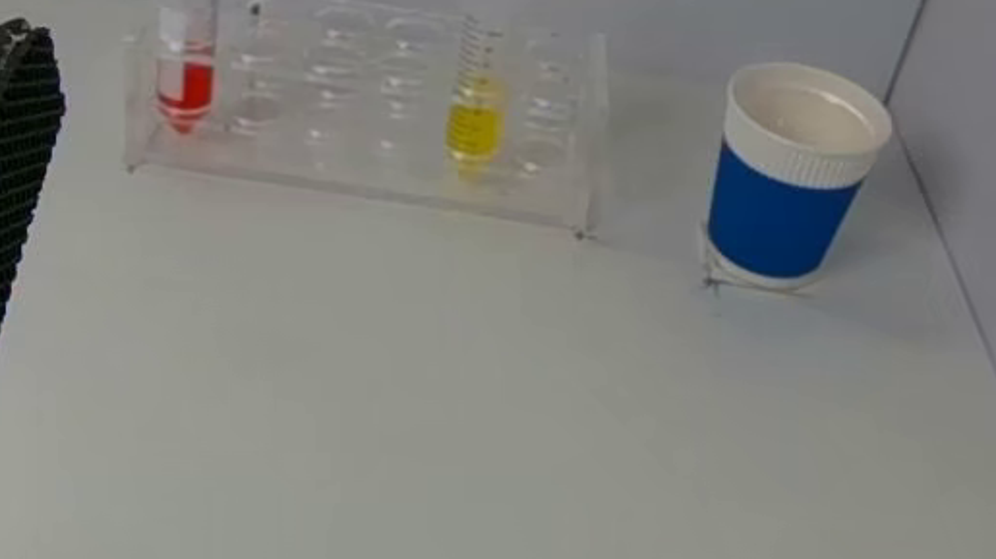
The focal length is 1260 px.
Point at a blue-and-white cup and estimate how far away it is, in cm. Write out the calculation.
Pixel: (809, 120)
Endpoints: (779, 288), (816, 71)
Size in the image = √((816 - 779)² + (288 - 71)²) = 220 px
Actual size ≈ 10.8 cm
Distance = focal length × actual size / size in the image = 1260 × 10.8 / 220 = 61.9 cm
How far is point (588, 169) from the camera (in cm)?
65.5
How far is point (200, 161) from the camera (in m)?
0.65
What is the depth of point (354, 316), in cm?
57.1
